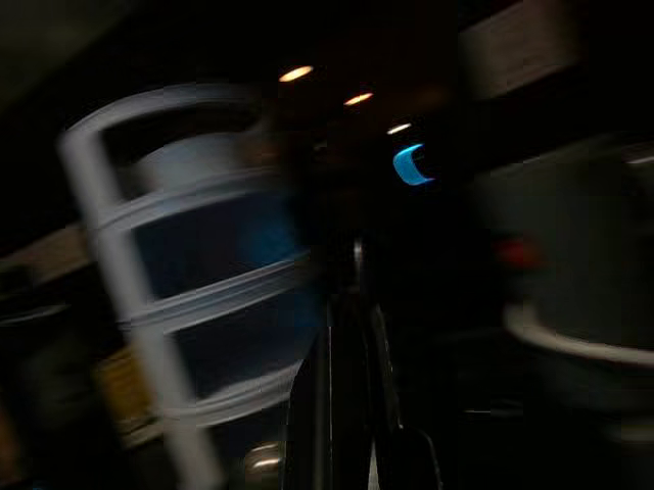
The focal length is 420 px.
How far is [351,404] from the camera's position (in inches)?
2.93

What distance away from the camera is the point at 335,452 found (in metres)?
0.068

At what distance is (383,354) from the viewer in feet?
0.266

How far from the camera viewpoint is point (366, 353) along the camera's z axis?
8.1cm

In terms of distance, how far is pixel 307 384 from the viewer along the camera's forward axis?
0.262 feet
